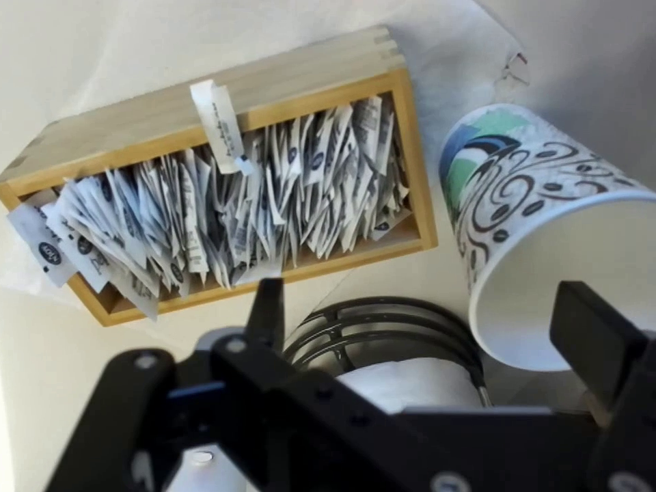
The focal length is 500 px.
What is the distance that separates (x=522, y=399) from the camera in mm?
425

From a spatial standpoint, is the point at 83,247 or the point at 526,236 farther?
the point at 83,247

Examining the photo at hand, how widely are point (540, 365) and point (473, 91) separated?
0.137 meters

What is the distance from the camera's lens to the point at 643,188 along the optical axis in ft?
0.553

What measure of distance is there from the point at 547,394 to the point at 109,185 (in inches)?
14.91

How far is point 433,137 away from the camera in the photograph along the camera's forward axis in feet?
0.884

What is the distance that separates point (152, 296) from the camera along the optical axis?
0.244 metres

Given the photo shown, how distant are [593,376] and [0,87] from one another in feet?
0.911

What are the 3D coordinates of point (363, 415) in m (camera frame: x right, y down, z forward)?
(0.006, 0.029, 0.086)

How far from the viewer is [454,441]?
0.288 ft

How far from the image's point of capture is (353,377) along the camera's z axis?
315 millimetres

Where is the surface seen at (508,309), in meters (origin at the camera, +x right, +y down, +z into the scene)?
(0.070, 0.024, 0.194)

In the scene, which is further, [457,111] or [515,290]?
[457,111]

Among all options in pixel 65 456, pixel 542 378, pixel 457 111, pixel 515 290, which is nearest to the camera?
pixel 65 456

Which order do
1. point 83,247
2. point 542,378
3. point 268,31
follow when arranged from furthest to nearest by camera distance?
1. point 542,378
2. point 268,31
3. point 83,247

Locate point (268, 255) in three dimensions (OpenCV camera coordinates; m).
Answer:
(-0.028, 0.004, 0.233)

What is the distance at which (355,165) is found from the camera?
0.668 feet

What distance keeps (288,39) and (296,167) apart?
0.246ft

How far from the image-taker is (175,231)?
0.719 ft

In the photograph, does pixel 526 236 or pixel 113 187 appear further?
pixel 113 187

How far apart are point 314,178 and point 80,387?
292 millimetres

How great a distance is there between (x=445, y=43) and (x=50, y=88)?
0.193 m

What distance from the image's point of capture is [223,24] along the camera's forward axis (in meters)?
0.230
